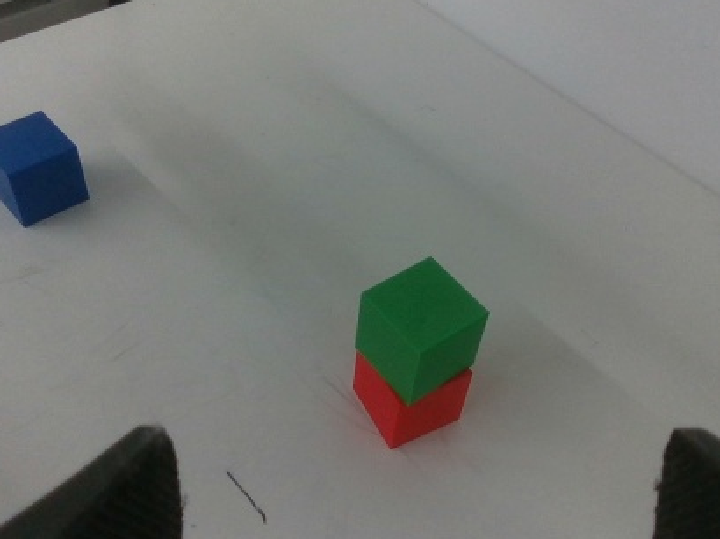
In the camera image, is the blue cube @ 27,153 up or down from the green cube @ 422,318?
Up.
Is the green cube @ 422,318 too wide for fingers limited to a 3 cm opening? (yes/no)
Yes.
For horizontal centring in the photo, must the blue cube @ 27,153 travel left or right?
Right.
Compared with the red cube @ 406,420, is the blue cube @ 27,153 on the right or the left in the picture?
Left.
To head to the green cube @ 422,318, should the red cube @ 406,420 move down or up in the image?
Up.
